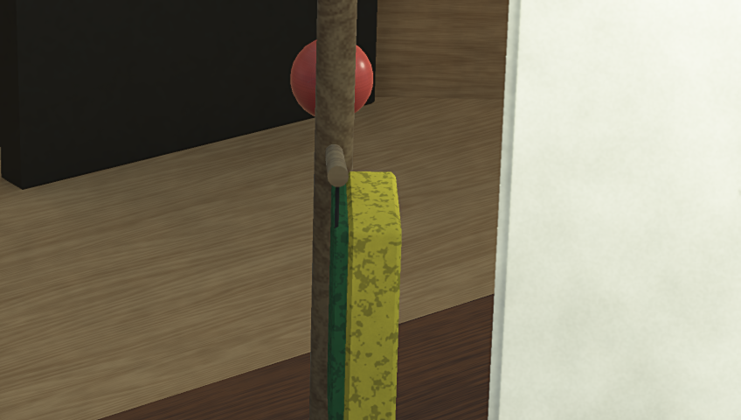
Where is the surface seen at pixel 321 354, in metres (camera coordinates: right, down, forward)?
(-0.024, 0.071, 1.204)

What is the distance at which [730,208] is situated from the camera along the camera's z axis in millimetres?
591

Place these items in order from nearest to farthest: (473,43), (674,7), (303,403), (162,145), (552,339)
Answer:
(674,7), (552,339), (303,403), (162,145), (473,43)

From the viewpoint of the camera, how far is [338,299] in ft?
3.344

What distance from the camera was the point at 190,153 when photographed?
11.924ft

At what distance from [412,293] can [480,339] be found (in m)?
1.617

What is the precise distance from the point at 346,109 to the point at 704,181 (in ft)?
1.885

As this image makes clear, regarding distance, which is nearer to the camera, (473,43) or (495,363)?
(495,363)

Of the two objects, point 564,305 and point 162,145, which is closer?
point 564,305

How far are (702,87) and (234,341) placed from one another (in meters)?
2.478

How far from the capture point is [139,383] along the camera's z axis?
2.925m

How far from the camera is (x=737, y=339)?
603mm

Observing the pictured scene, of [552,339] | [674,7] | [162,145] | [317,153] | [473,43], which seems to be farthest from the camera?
[473,43]

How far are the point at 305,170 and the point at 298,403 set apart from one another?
6.932 ft

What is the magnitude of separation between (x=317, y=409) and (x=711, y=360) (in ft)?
2.042

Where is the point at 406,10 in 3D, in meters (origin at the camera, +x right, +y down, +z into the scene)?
(0.057, -0.313, 3.833)

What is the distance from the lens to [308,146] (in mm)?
3675

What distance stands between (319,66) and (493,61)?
2731 mm

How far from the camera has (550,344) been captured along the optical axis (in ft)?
2.027

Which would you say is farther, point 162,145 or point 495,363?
point 162,145

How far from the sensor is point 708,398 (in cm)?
61.1

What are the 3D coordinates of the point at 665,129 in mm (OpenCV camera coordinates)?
(71, -19, 588)

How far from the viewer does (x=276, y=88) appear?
3718mm
